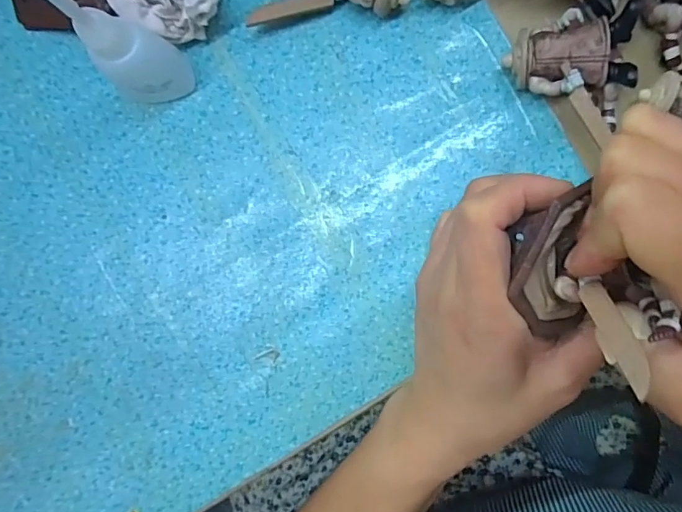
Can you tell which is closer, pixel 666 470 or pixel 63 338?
pixel 63 338

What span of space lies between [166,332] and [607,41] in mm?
266

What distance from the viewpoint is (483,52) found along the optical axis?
252 millimetres

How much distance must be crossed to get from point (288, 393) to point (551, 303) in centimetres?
15.1

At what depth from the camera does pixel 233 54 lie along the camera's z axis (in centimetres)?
26.8

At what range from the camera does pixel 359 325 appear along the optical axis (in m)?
0.261

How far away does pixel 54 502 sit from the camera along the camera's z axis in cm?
27.9

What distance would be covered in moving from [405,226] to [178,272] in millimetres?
125

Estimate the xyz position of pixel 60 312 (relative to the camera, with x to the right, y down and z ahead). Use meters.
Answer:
(-0.150, 0.031, 0.280)

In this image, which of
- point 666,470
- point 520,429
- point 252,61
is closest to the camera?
point 520,429

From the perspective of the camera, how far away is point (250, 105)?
0.876 feet

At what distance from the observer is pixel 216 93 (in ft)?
0.882

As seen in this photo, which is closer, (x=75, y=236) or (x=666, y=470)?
(x=75, y=236)

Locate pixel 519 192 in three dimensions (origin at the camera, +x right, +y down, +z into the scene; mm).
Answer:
(67, -24, 175)

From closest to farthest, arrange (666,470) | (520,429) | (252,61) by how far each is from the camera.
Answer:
1. (520,429)
2. (252,61)
3. (666,470)

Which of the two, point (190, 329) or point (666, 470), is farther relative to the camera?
point (666, 470)

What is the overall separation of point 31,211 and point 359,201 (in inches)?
7.00

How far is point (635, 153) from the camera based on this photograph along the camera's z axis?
0.448 feet

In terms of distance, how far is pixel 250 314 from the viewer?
268 mm

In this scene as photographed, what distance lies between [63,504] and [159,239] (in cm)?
15.6

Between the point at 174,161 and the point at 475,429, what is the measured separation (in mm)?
205

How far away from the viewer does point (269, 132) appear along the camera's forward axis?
266 mm

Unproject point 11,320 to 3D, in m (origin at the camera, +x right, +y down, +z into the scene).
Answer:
(-0.177, 0.036, 0.283)
